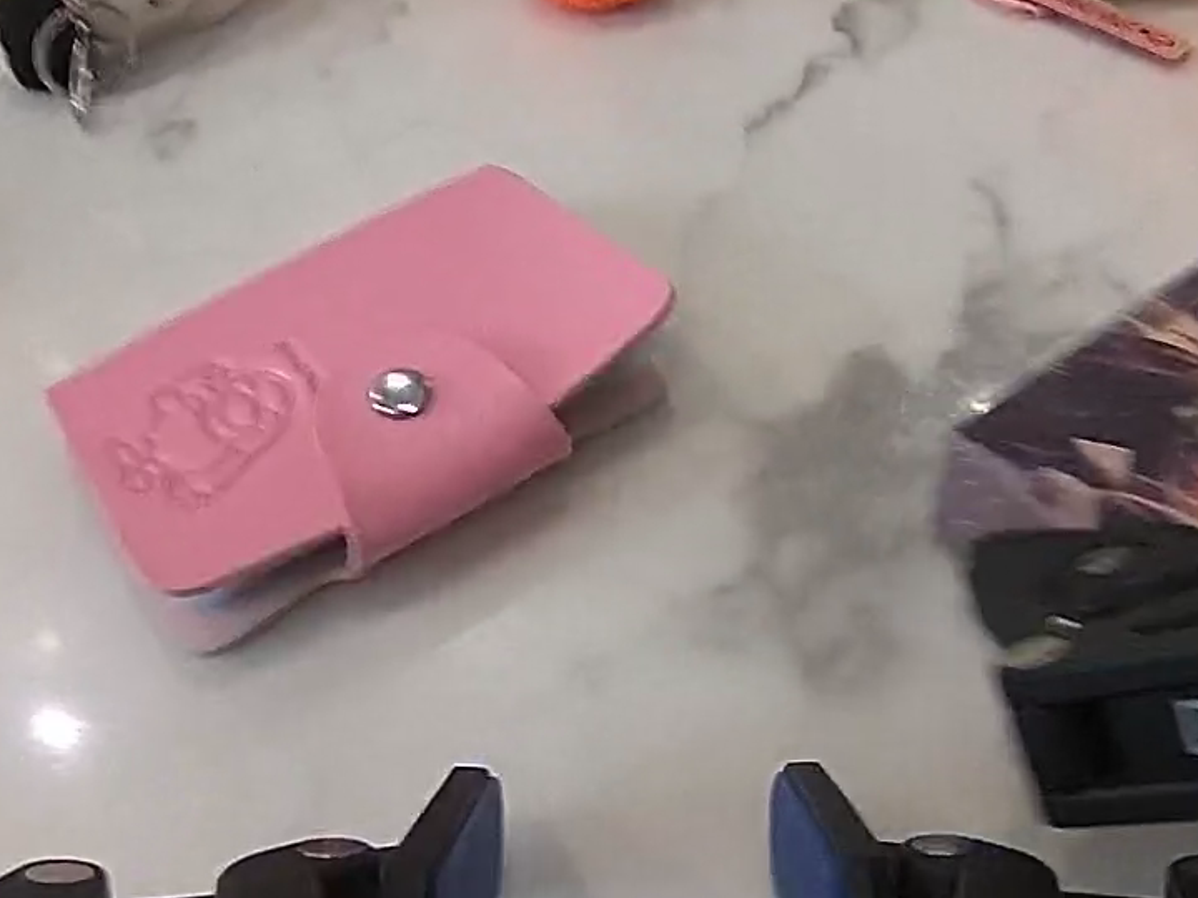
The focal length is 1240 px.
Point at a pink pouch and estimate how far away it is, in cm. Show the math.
Location: (308, 421)
Edge pixels: (112, 529), (628, 254)
Size in the image = sqrt((628 - 112)^2 + (529 - 254)^2) = 585 px
True size: about 9.9 cm
Depth = focal length * true size / size in the image = 1240 * 9.9 / 585 = 21.0 cm
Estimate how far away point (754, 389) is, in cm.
22.6
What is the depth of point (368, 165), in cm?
28.1
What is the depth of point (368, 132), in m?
0.291
